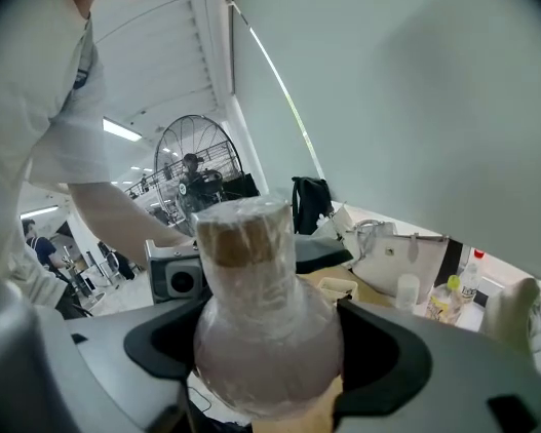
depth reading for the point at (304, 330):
3 inches
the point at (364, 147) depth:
22 inches
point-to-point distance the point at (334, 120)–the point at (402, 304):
32 inches
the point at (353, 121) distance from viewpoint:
22 inches
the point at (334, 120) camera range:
26 inches
